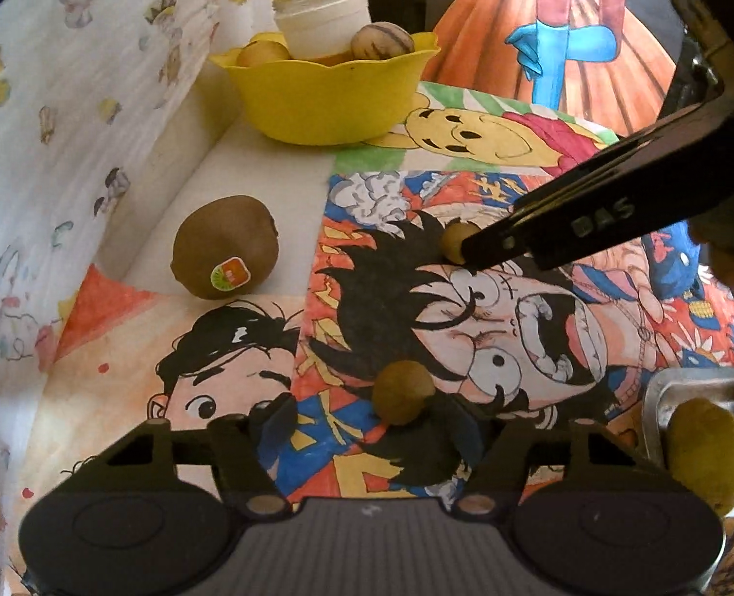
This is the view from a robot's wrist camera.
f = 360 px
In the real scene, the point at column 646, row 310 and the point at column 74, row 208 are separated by 37.1 cm, point to point.
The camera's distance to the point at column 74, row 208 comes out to 14.5 cm.
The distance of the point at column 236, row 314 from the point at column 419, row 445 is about 12.4 cm.
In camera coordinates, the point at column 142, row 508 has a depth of 4.9 cm.
